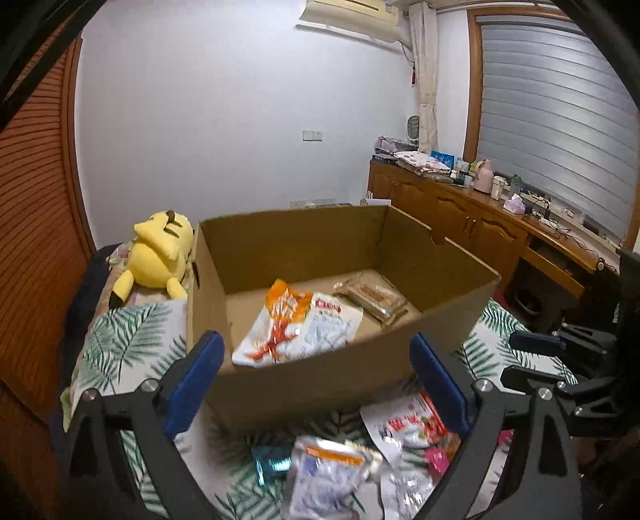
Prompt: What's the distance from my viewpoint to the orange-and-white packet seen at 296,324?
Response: Looks like 30.6 cm.

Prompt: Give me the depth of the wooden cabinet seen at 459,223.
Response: 137.9 cm.

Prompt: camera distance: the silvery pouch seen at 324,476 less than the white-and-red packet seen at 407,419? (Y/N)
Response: Y.

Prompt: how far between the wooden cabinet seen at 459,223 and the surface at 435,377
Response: 158.8 cm

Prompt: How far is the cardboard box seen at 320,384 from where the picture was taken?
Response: Roughly 16.5 cm from the viewpoint.

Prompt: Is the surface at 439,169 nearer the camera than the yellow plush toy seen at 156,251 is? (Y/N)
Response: N.

